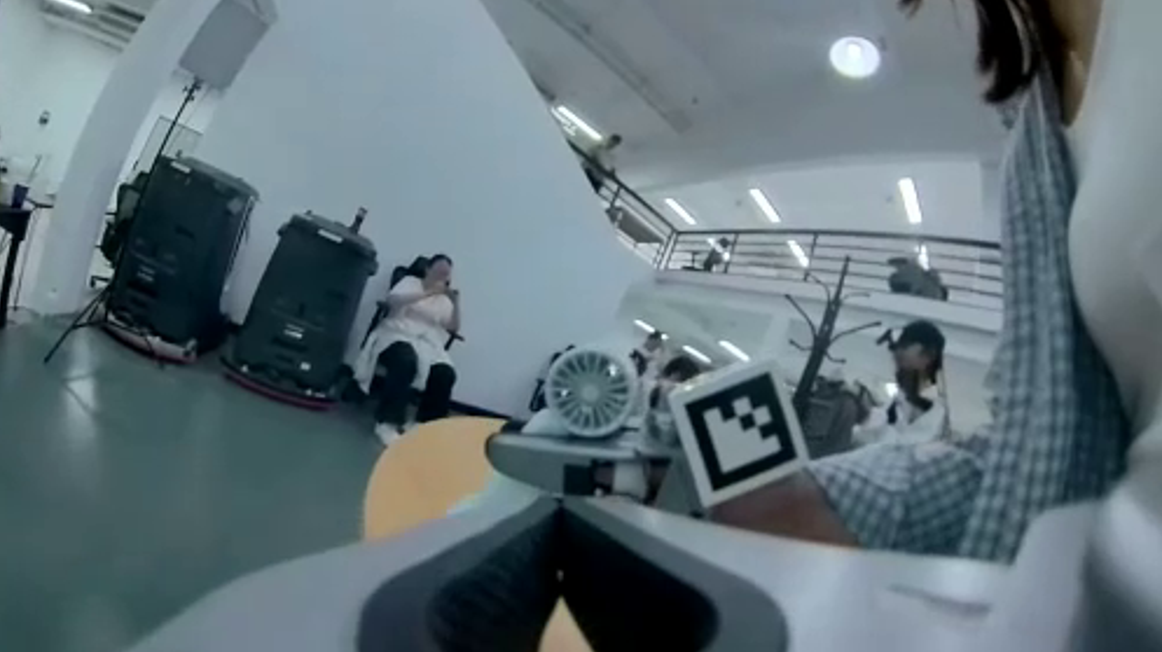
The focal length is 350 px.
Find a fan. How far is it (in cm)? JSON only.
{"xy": [590, 384], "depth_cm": 21.1}
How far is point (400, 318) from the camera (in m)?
2.06
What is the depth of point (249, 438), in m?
1.19
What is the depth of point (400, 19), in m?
1.89
